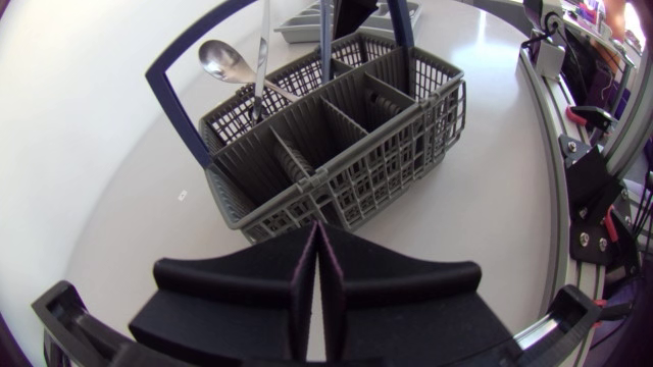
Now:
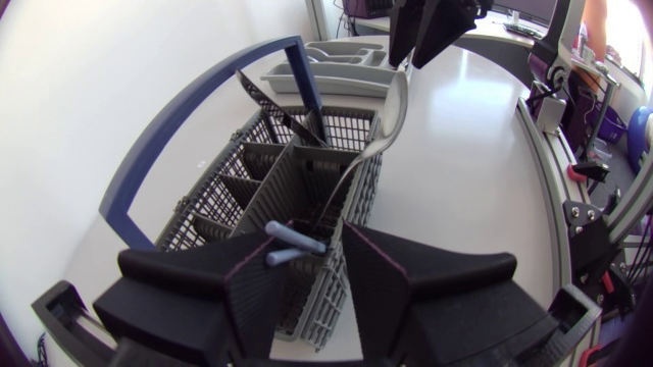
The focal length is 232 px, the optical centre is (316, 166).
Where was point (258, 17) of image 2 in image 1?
out of view
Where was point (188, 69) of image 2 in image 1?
hidden
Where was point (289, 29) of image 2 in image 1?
out of view
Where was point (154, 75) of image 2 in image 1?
[174, 36]
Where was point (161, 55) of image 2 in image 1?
[180, 17]
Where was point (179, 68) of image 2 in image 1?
hidden
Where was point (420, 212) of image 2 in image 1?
hidden
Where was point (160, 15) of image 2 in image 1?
out of view
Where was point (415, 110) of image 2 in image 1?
hidden
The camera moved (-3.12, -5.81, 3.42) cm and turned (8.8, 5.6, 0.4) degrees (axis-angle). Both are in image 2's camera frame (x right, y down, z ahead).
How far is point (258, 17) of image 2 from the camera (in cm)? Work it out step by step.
Same point in image 1: out of view, so can't triangulate
Depth by eye ≈ 84.3 cm
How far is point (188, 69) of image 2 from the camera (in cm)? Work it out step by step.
Same point in image 1: hidden, so can't triangulate
Depth by eye ≈ 62.0 cm
